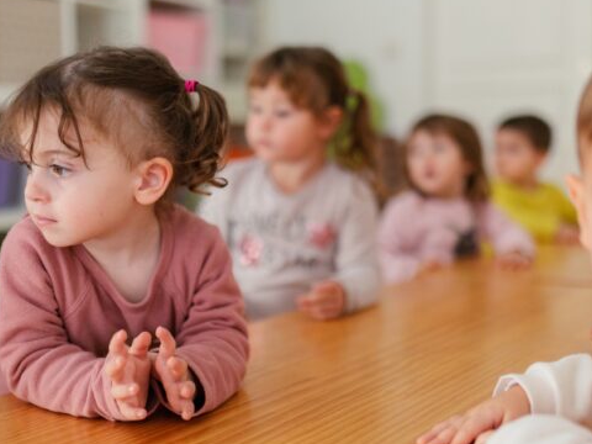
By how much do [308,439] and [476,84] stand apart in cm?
318

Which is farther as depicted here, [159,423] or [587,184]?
[159,423]

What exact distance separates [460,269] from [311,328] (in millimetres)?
754

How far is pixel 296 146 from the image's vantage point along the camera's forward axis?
5.87 feet

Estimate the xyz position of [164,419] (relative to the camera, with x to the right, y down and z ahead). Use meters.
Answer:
(-0.13, 0.20, 0.85)

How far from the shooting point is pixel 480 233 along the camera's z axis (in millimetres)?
2308

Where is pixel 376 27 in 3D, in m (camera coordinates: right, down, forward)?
(0.37, -0.89, 3.96)

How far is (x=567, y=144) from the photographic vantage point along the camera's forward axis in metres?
3.50

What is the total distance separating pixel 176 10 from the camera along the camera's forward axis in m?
3.57

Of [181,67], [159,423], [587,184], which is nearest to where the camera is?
[587,184]

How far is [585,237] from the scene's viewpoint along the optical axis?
2.23ft

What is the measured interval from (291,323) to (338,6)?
2.96m

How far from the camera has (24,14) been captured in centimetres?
275

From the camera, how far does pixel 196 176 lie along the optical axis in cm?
106

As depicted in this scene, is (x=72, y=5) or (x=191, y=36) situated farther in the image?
(x=191, y=36)

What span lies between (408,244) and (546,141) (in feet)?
2.73

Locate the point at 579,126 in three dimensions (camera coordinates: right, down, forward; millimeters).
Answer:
(212, -72, 645)

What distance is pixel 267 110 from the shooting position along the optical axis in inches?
70.6

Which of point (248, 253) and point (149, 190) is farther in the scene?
point (248, 253)

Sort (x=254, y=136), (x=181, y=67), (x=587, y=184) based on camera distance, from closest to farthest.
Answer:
(x=587, y=184) → (x=254, y=136) → (x=181, y=67)

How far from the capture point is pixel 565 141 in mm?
3513

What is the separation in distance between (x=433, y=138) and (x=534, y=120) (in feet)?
2.38

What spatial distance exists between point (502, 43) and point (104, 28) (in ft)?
5.47
